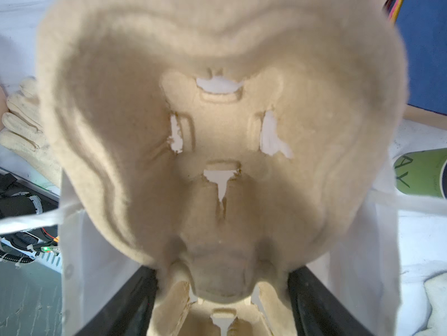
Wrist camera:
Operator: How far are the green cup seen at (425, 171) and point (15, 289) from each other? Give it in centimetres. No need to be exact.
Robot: It comes to 73 cm.
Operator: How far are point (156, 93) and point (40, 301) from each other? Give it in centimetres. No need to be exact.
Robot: It comes to 52 cm.
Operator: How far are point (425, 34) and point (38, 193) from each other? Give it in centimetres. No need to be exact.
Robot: It comes to 68 cm.
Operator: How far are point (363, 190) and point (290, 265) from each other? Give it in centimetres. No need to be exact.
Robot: It comes to 4 cm.
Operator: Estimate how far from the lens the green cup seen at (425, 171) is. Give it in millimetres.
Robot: The depth is 253 mm.
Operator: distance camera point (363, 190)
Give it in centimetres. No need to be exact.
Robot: That's 6 cm.
